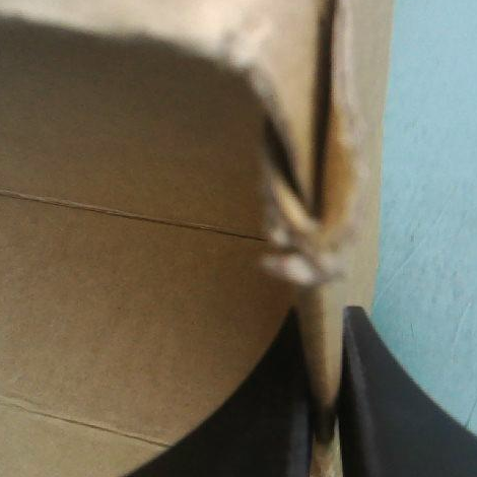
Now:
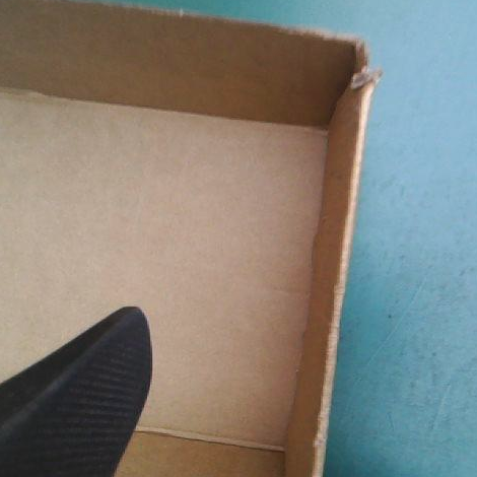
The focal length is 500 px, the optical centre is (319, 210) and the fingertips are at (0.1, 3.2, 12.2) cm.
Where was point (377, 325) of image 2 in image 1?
[399, 246]
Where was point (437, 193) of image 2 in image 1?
[458, 133]
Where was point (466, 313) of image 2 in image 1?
out of view
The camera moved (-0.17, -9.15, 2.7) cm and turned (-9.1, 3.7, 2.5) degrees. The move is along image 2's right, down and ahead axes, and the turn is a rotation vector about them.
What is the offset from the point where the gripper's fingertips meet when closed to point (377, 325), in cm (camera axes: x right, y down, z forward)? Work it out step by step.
In image 1: (399, 246)
Lens distortion: small
With the camera's turn undone = (399, 246) rotated by (9.1, -3.7, -2.5) degrees = (366, 164)
Parallax in y = 164 - 325 = -161 px
Pixels from centre = 164 - 210 = -46 px
Depth = (focal length · move down - pixels from centre · move ahead) / parallax = (500 · (-9.15) - (-46) · 2.7) / (-161) = (-4575 - (-124.2)) / (-161) = -4450.8 / (-161) = 27.6 cm
Right of the camera = (x - centre x) · depth / focal length = (377 - 319) · 27.6 / 500 = 3.2 cm
Down from the camera = (y - centre y) · depth / focal length = (325 - 210) · 27.6 / 500 = 6.3 cm
Offset = (right, down, depth) - fingertips = (3.2, 6.3, 27.6) - (0.1, 3.2, 12.2) = (3.1, 3.1, 15.4) cm
Is that point where the fingertips would close? no
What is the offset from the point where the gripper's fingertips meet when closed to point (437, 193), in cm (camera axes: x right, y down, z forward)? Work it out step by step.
In image 1: (458, 133)
Lens distortion: small
With the camera's turn undone = (458, 133) rotated by (9.1, -3.7, -2.5) degrees = (423, 45)
Parallax in y = 45 - 193 = -148 px
Pixels from centre = 45 - 210 = -165 px
Depth = (focal length · move down - pixels from centre · move ahead) / parallax = (500 · (-9.15) - (-165) · 2.7) / (-148) = (-4575 - (-445.5)) / (-148) = -4129.5 / (-148) = 27.9 cm
Right of the camera = (x - centre x) · depth / focal length = (437 - 319) · 27.9 / 500 = 6.6 cm
Down from the camera = (y - centre y) · depth / focal length = (193 - 210) · 27.9 / 500 = -0.9 cm
Offset = (right, down, depth) - fingertips = (6.6, -0.9, 27.9) - (0.1, 3.2, 12.2) = (6.5, -4.1, 15.7) cm
Is that point where the fingertips would close? no
